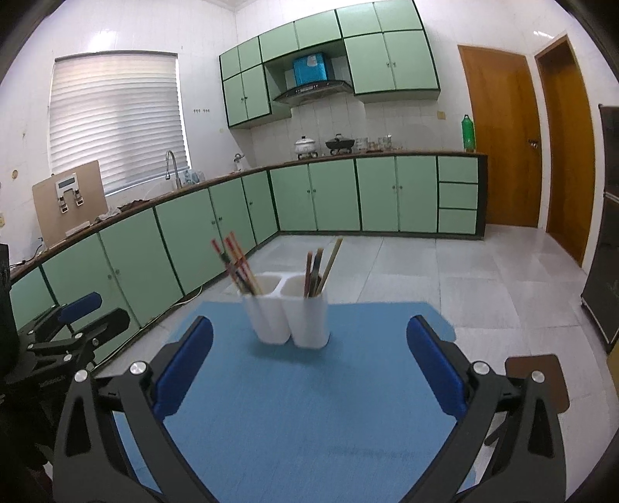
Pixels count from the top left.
Which is closer to where the photo was taken from, the spot at pixel (460, 287) or the spot at pixel (333, 190)?
a) the spot at pixel (333, 190) b) the spot at pixel (460, 287)
b
Which is closer to where the photo was taken from, the spot at pixel (250, 161) or the spot at pixel (394, 259)?
a) the spot at pixel (394, 259) b) the spot at pixel (250, 161)
a
Which is closer to where the photo was taken from, the spot at pixel (483, 291) or the spot at pixel (395, 212)?
a) the spot at pixel (483, 291) b) the spot at pixel (395, 212)
a
Please verify whether the lens is less than 2.4 ft from the spot at pixel (351, 70).
a) Yes b) No
b
